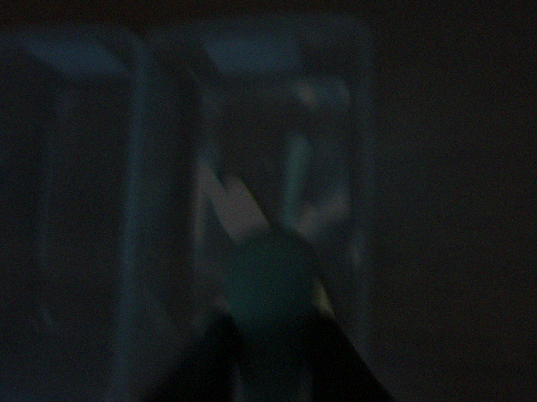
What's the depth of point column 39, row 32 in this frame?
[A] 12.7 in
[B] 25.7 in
A
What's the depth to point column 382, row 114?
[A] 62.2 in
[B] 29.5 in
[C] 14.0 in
C
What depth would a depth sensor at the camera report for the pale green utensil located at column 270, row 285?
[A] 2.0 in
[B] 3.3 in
B
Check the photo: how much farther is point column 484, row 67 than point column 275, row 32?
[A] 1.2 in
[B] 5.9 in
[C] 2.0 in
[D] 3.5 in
C
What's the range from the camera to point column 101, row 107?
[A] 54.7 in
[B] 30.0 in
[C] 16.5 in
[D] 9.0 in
C
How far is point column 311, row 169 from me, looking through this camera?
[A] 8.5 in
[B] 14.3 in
B
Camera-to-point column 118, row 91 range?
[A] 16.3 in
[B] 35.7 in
A
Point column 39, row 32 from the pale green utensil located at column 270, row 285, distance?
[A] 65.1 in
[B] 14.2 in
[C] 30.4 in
B
